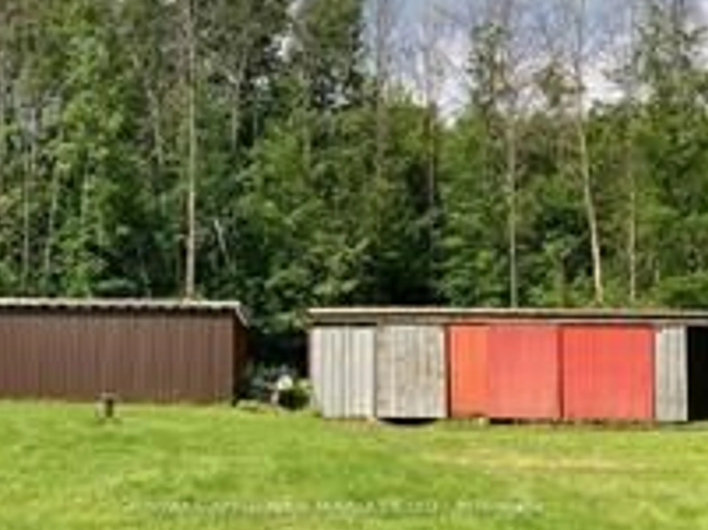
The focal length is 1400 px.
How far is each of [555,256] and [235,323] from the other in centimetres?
1493

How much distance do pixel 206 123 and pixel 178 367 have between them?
16.5m

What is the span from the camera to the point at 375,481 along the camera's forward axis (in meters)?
14.0

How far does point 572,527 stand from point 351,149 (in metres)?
33.2

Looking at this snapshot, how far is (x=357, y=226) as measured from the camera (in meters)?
42.9

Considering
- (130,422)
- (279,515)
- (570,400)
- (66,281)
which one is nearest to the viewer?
(279,515)

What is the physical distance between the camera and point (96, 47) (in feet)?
141

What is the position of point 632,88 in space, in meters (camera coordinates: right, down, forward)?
(7.99, -5.06, 40.51)

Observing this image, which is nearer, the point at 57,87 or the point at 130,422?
the point at 130,422

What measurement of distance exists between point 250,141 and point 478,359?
20.9m

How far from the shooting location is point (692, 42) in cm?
4057

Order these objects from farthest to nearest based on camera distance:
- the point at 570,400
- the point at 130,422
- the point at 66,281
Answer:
the point at 66,281, the point at 570,400, the point at 130,422

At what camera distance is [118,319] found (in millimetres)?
29227

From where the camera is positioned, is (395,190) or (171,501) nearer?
(171,501)

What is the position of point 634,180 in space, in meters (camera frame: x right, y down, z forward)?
(7.78, -2.34, 39.12)

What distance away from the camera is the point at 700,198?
38319 mm

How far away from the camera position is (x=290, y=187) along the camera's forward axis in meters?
43.3

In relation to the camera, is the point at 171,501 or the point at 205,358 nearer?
the point at 171,501

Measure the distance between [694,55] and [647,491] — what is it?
27.5m

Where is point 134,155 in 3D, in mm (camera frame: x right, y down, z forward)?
(-6636, -3313, 42356)

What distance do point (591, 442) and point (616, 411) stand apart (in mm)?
5363

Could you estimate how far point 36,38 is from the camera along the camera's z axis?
44503 millimetres

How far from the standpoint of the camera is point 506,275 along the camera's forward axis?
140 feet
